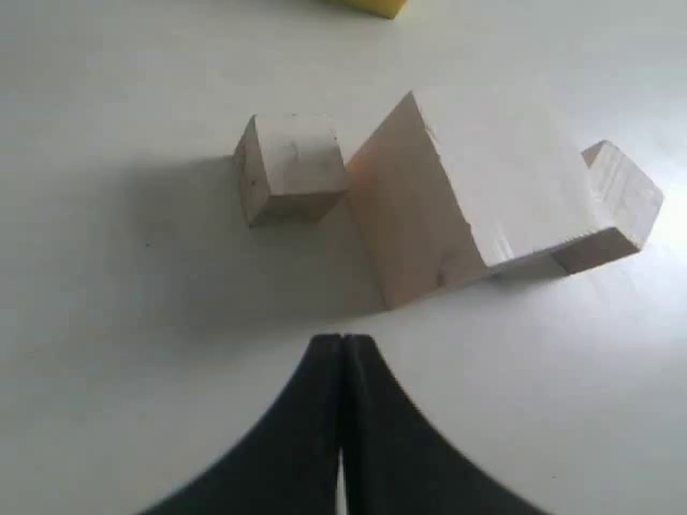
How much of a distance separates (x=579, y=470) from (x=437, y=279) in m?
0.14

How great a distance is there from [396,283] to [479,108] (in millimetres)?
89

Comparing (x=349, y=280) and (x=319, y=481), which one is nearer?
(x=319, y=481)

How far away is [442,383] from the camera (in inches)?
10.43

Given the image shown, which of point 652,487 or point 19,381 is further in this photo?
point 652,487

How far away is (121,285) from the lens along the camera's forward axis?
0.22 meters

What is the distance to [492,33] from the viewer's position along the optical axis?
0.37 meters

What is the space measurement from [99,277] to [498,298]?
0.669ft

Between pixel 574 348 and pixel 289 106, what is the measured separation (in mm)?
211

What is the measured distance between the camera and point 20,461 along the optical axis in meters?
0.19

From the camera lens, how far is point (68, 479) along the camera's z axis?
7.59 inches

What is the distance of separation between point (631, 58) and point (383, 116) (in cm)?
24.8

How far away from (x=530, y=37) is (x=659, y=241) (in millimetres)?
170

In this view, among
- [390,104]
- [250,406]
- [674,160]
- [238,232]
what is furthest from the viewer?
[674,160]

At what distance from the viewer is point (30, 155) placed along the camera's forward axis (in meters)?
0.23

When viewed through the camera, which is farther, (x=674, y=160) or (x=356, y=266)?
(x=674, y=160)

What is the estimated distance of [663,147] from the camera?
0.40 m

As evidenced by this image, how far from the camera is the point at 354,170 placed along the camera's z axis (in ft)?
0.87

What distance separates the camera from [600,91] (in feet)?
1.30

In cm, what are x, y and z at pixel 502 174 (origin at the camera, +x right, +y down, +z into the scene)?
(6.7, -2.4, 21.9)

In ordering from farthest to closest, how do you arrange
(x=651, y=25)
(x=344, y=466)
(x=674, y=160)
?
(x=651, y=25)
(x=674, y=160)
(x=344, y=466)

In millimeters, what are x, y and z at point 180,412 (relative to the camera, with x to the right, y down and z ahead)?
(-65, 72, 214)

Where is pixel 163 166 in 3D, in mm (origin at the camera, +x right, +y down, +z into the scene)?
(-83, -31, 247)
